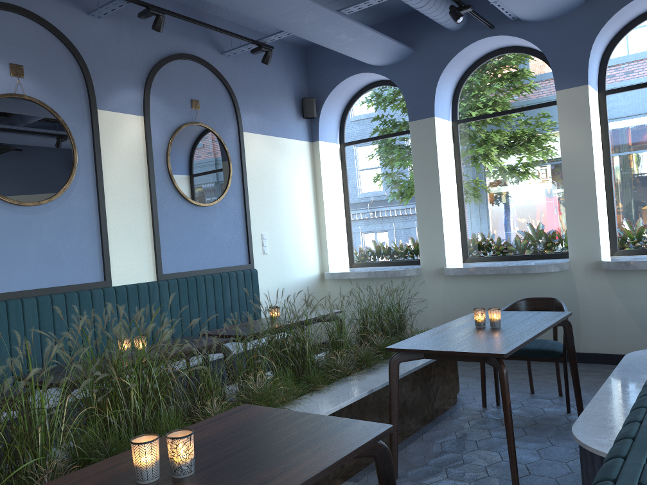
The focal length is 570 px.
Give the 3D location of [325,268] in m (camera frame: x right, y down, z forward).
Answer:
(0.02, 0.34, 7.36)

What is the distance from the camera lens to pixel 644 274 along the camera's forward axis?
5234 millimetres

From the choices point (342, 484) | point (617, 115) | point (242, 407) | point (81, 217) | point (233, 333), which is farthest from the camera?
point (617, 115)

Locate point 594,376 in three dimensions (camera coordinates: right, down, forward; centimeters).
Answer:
(241, 119, 505)

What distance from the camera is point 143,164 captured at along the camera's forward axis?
5.25 metres

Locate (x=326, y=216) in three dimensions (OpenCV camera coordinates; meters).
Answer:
(0.03, -0.34, 7.34)

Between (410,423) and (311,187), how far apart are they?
13.1 feet

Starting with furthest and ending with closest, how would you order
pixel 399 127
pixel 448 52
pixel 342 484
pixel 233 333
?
pixel 399 127 > pixel 448 52 > pixel 233 333 > pixel 342 484

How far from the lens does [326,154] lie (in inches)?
293

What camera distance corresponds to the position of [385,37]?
593 cm

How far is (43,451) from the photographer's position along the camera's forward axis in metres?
2.18

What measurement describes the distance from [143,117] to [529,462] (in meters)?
4.25

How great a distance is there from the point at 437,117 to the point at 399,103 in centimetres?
88

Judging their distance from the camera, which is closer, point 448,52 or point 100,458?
point 100,458

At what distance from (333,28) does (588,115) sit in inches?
101

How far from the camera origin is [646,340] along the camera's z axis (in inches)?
207

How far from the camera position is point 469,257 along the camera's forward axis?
22.0 feet

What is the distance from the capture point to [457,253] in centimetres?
664

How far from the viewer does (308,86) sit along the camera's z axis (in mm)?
7371

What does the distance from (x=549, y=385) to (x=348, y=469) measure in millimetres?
2386

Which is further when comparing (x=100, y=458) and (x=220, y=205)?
(x=220, y=205)

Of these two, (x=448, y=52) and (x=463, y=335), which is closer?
(x=463, y=335)

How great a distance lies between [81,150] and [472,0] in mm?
4224
